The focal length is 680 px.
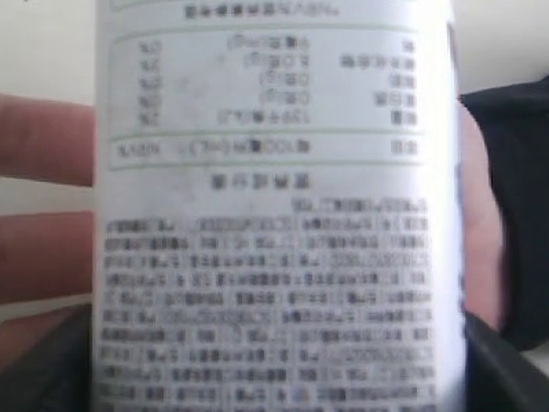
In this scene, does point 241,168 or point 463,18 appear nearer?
point 241,168

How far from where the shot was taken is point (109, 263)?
3.47 inches

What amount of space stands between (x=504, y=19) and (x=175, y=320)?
0.29 m

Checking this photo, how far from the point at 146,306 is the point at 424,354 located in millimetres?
35

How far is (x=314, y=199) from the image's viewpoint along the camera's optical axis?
8.2cm

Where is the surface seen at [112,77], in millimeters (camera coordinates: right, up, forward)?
(-21, 17, 89)

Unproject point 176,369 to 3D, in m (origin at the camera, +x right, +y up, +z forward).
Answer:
(-0.012, -0.020, 0.082)

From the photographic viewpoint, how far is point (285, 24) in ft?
0.27

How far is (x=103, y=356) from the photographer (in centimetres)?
8.9

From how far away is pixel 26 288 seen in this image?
5.28 inches

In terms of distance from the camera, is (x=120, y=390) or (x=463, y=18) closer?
(x=120, y=390)

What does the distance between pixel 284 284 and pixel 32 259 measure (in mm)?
71

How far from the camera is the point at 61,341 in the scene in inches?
3.95

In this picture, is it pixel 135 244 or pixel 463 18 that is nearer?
pixel 135 244

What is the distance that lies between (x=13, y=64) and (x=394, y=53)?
171 millimetres

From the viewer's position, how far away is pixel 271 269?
81mm

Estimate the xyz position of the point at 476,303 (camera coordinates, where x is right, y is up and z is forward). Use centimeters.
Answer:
(5.7, -2.7, 19.2)

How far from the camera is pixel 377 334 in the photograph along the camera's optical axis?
0.08m

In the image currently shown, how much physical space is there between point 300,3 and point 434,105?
2.2 cm

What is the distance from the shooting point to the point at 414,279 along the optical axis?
85 mm

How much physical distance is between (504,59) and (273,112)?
0.880 ft
